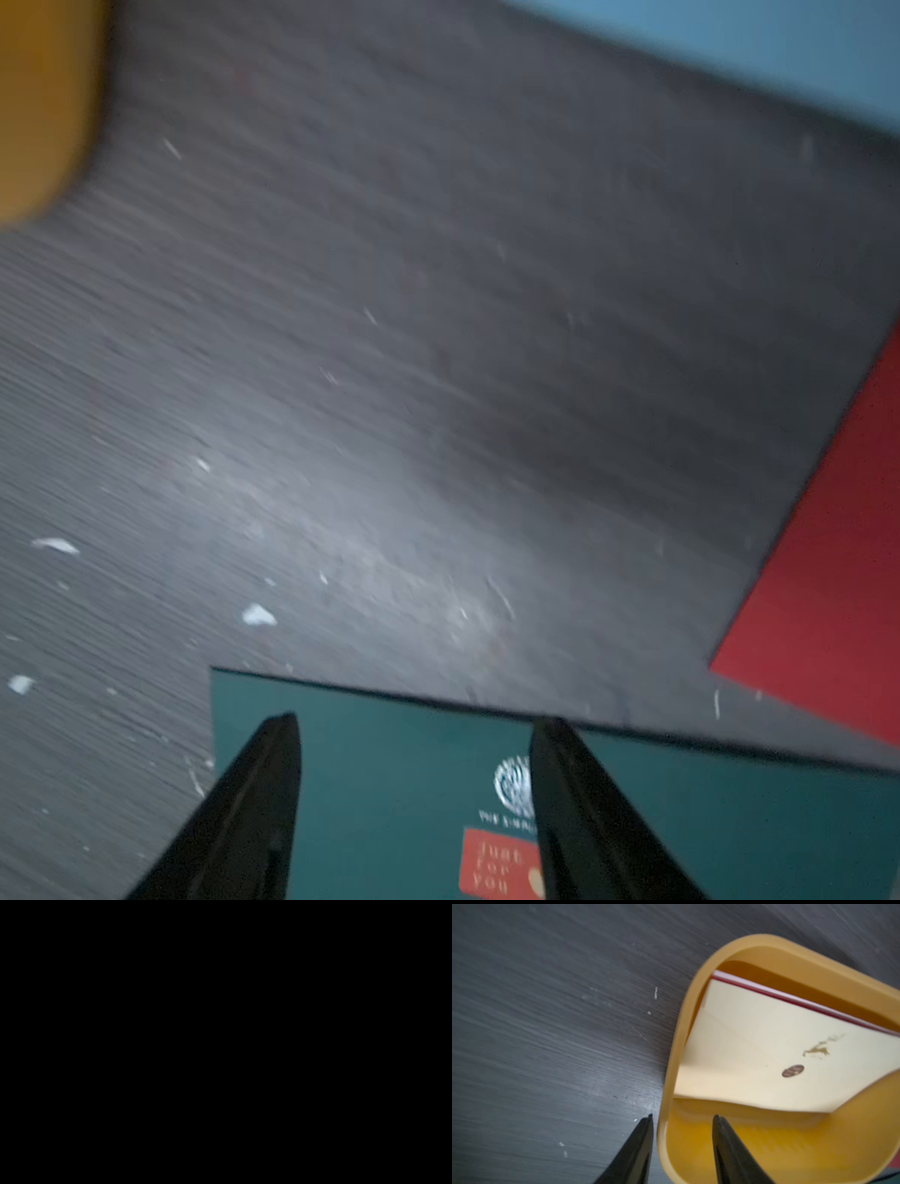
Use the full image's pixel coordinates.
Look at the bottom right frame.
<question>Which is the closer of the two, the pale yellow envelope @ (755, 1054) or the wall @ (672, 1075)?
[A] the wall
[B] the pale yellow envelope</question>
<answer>A</answer>
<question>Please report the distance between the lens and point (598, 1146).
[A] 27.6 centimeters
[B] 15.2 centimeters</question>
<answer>B</answer>
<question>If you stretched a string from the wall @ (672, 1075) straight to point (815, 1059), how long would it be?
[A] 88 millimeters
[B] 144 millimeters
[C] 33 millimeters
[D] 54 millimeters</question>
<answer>B</answer>
